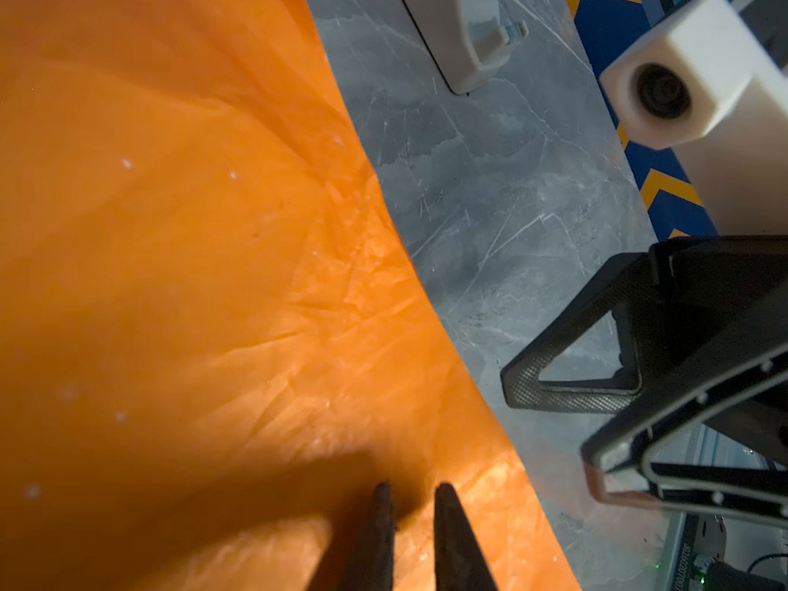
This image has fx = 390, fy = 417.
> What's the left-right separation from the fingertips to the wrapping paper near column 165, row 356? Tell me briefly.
For the wrapping paper near column 165, row 356: 4.7 cm left.
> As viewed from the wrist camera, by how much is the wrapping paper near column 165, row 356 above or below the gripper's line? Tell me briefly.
It's 4.4 cm up.
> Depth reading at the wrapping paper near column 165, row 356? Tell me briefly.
7.3 cm.
